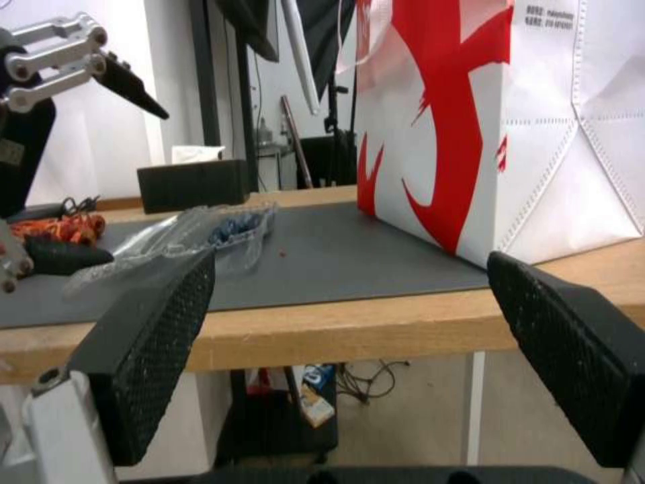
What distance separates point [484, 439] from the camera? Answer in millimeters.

1196 mm

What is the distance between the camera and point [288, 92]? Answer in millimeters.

2791 mm

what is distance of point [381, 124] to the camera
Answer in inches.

16.2 in

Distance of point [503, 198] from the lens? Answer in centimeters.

27.5 cm

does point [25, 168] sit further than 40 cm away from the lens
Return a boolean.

false

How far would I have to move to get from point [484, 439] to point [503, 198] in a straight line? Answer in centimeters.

116.9 cm

